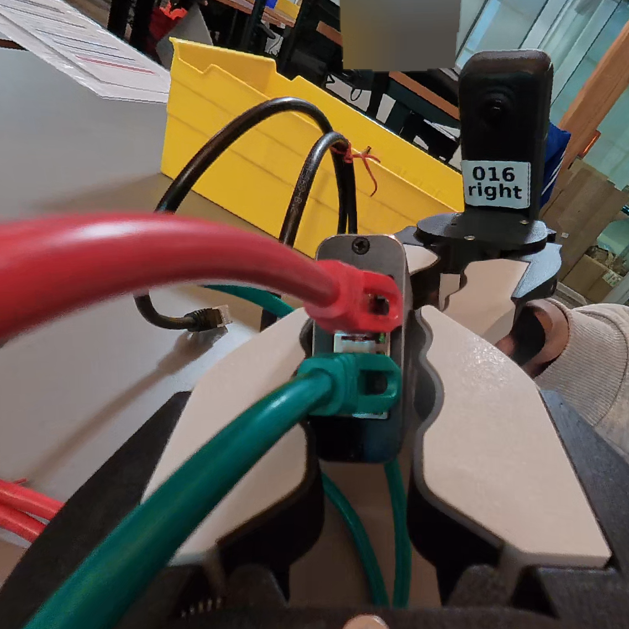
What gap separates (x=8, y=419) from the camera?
18.3 centimetres

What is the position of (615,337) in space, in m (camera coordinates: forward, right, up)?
(0.279, 0.208, -0.017)

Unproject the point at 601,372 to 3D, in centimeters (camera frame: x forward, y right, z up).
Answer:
(27.7, 19.6, -4.1)

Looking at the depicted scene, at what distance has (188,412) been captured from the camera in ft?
0.297

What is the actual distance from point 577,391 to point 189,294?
26.3 cm

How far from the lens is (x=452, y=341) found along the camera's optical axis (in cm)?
10.4

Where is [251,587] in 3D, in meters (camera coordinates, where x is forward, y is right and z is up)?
(0.058, -0.008, -0.036)

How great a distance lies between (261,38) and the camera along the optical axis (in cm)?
330.1

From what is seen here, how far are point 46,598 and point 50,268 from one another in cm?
4.8

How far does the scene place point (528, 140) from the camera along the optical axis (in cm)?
22.4

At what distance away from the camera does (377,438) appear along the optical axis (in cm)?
10.1

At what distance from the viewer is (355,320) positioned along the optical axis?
87 millimetres

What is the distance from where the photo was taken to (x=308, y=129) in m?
0.349

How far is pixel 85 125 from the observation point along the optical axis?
0.429 m
